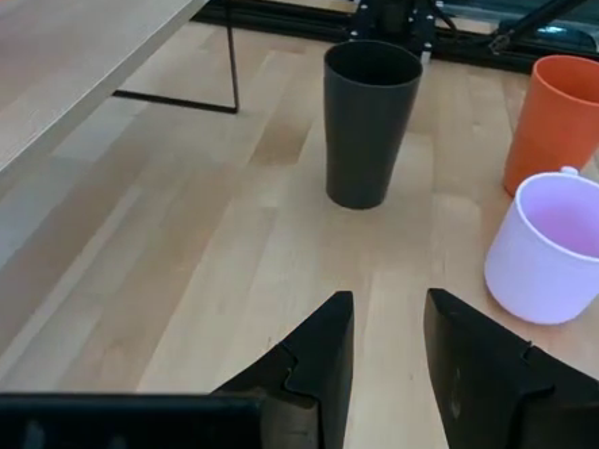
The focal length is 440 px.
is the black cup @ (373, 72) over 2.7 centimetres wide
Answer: yes
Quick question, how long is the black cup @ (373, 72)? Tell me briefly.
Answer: Approximately 14.2 centimetres.
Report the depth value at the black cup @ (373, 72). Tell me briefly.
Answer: Close to 37.3 centimetres.
